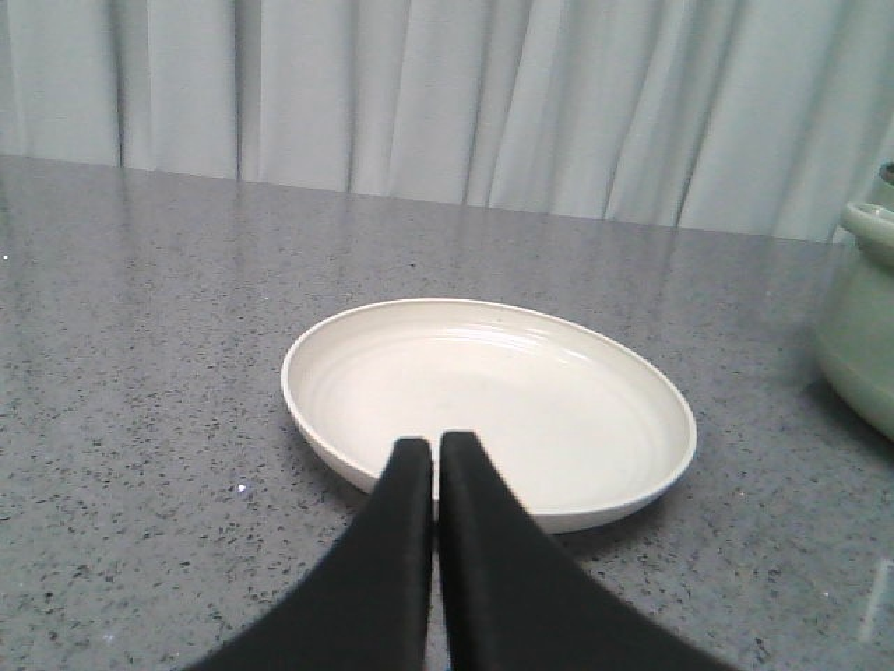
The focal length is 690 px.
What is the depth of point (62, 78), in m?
0.709
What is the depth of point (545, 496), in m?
0.294
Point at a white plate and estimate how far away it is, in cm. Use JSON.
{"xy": [584, 429], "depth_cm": 34.5}
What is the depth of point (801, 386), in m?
0.435
